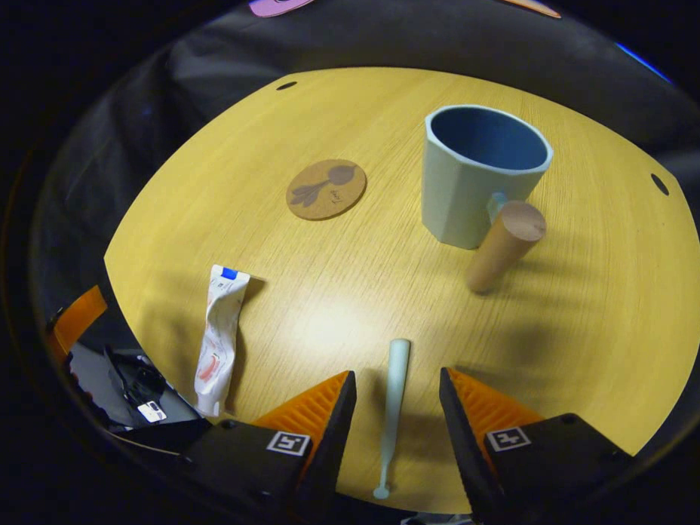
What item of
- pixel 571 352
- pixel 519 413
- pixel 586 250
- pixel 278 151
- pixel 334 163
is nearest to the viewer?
pixel 519 413

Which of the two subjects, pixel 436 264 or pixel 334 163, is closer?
pixel 436 264

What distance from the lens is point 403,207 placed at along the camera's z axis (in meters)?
0.209

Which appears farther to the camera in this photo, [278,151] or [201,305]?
[278,151]

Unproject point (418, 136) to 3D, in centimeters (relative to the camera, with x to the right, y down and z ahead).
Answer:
(7.5, -17.7, 25.1)

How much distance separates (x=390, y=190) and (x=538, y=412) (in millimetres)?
257

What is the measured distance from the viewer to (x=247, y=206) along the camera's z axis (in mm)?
258

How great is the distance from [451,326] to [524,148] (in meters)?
0.152

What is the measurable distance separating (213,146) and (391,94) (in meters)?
0.344

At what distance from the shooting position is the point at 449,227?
158mm

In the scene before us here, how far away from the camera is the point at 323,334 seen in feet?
0.581

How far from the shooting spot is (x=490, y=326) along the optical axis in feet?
0.483

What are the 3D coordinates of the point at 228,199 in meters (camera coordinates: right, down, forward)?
(-0.158, -0.090, 0.272)

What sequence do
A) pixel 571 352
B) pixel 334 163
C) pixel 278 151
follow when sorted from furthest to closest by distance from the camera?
1. pixel 278 151
2. pixel 334 163
3. pixel 571 352

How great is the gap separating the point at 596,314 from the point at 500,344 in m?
0.100

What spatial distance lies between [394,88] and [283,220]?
35.3cm

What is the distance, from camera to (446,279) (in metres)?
0.171

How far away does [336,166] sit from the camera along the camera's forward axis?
250 millimetres

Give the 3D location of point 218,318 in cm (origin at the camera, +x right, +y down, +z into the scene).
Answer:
(-11.1, 5.0, 17.4)

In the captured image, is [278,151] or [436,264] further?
[278,151]

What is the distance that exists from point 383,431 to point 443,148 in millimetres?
207

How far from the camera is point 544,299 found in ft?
0.463

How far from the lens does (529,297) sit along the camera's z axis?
0.146 m
